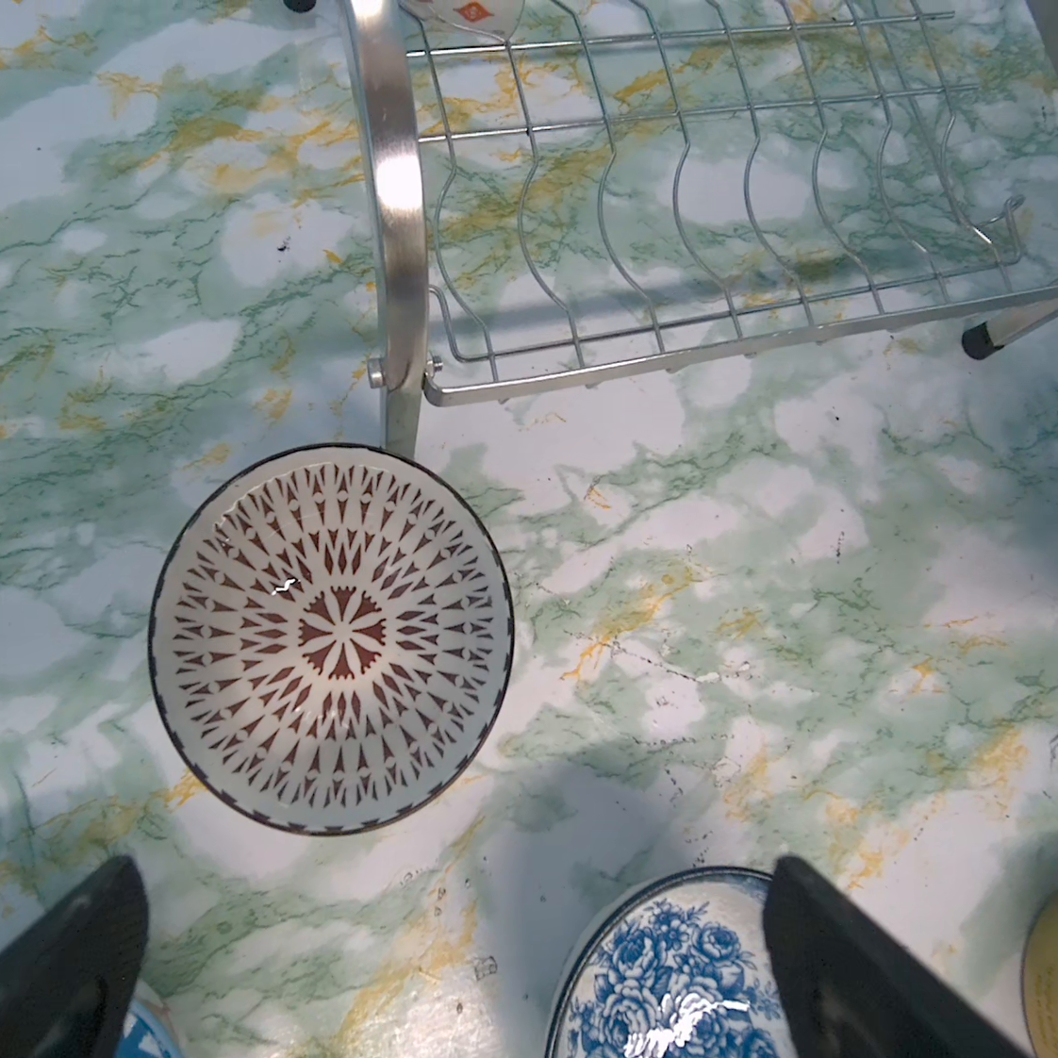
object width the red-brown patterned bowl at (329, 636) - 0.116 meters
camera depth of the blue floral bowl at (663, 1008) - 0.240 meters
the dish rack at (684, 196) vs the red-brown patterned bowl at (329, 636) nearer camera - the red-brown patterned bowl
